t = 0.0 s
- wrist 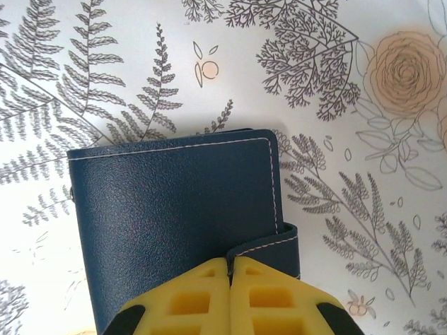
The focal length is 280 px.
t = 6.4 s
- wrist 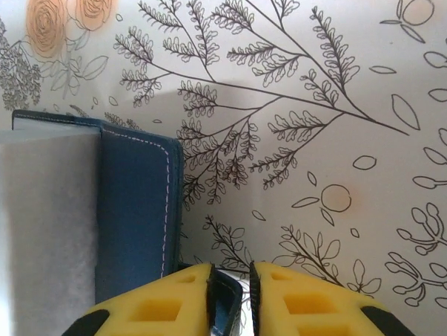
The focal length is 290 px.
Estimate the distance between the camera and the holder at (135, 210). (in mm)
93 mm
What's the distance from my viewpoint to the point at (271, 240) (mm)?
103 mm
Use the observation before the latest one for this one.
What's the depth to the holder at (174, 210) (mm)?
98 mm
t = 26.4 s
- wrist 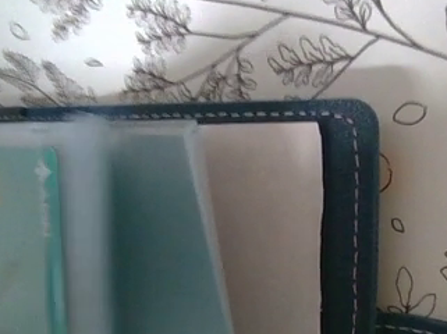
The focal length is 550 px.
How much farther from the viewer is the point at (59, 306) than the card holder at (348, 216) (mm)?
37 mm
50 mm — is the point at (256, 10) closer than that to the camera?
No
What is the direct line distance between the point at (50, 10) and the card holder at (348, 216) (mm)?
99 mm
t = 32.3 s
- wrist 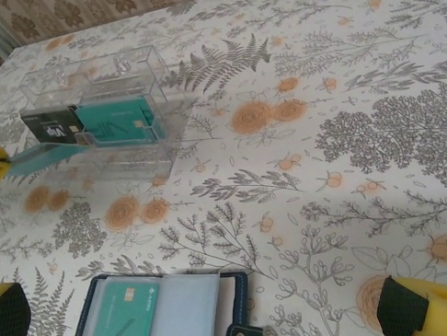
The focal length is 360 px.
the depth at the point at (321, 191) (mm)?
312 mm
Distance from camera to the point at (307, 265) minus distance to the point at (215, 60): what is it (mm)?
-191 mm
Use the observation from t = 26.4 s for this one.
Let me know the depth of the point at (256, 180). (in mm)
108 mm
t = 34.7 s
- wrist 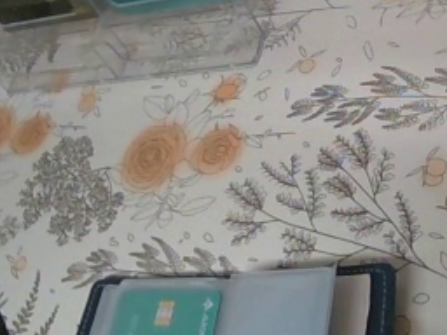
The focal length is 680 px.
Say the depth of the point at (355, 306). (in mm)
268 mm
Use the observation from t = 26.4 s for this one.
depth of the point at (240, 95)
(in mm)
121 mm
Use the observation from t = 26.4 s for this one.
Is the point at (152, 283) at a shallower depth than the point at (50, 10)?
Yes
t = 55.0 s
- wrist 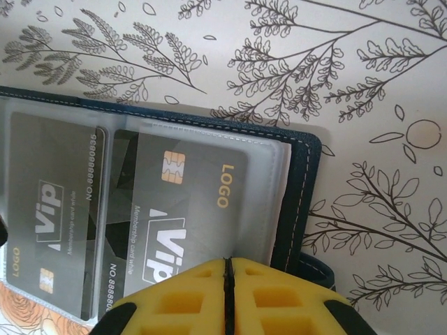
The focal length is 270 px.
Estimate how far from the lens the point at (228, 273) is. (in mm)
78 mm
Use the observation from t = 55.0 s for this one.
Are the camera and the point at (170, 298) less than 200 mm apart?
Yes
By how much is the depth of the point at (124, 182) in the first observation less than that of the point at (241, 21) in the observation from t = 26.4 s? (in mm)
24 mm
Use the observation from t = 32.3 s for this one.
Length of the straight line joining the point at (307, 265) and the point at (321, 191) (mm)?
65 mm
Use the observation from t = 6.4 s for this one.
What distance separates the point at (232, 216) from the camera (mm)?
110 mm
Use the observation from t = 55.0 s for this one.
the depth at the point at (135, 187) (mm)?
104 mm
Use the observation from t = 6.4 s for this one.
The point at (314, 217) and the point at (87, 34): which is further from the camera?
The point at (87, 34)
